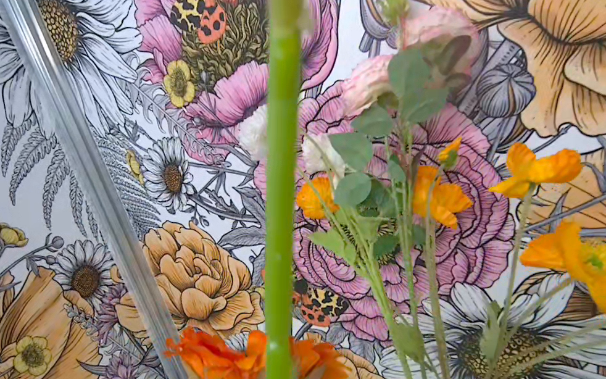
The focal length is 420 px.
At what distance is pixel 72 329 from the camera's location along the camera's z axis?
680 mm

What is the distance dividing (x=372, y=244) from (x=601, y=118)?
240 mm

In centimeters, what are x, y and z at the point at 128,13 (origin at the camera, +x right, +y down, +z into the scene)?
(-25.6, -23.6, 61.3)

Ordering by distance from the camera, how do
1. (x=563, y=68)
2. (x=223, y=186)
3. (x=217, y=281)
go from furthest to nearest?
(x=217, y=281), (x=223, y=186), (x=563, y=68)

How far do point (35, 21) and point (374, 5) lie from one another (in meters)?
0.56

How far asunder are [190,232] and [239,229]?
105 mm

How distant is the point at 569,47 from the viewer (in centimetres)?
41.0

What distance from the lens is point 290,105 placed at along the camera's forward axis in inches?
2.65

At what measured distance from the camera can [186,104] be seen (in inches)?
24.61

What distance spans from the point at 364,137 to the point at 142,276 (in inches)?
22.15

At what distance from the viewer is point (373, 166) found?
1.463 ft

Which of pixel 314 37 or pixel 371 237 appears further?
pixel 314 37

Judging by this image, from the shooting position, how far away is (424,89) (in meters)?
0.38

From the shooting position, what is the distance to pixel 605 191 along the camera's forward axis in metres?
0.43

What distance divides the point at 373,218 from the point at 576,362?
0.32m

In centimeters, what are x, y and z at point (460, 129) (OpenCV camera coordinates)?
(17.1, -5.9, 47.5)

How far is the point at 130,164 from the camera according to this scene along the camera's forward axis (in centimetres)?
71.8

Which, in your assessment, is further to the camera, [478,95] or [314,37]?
[314,37]

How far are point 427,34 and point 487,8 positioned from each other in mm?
81

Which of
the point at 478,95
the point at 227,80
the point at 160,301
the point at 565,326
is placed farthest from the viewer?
the point at 160,301

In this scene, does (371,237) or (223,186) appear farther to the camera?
(223,186)

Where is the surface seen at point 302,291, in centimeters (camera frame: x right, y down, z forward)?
(-0.3, 15.5, 65.8)

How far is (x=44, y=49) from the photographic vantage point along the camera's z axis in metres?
0.68
